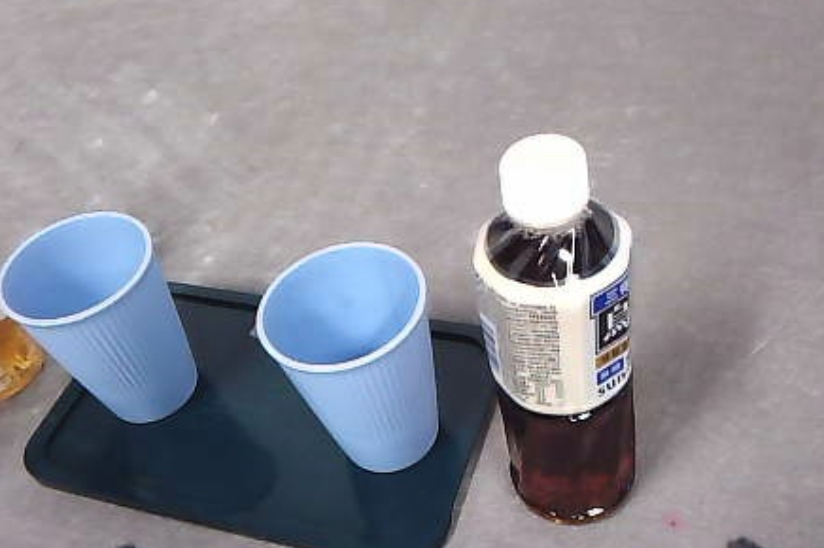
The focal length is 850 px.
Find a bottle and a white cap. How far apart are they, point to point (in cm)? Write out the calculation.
Bottle: pixel (552, 259), depth ~ 30.6 cm
White cap: pixel (543, 169), depth ~ 29.2 cm
Gap across the image ~ 3.0 cm
Depth gap = 30.6 - 29.2 = 1.4 cm
Total distance = sqrt(gap across the image**2 + depth gap**2) = sqrt(3.0**2 + 1.4**2) = 3.3 cm
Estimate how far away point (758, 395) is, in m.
0.462
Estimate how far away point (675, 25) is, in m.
0.685
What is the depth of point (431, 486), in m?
0.453
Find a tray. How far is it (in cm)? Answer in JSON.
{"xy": [244, 463], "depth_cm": 48.2}
